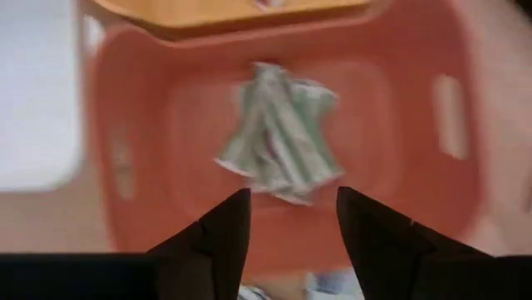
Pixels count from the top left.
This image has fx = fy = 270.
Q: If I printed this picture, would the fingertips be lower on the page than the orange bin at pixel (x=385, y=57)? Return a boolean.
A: true
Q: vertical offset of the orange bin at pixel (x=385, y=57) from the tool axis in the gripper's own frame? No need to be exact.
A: 51 mm up
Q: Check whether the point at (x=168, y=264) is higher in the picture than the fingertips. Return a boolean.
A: false
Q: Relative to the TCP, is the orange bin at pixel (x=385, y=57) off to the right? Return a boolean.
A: true
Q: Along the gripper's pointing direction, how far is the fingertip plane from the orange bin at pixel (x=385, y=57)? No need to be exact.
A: about 114 mm
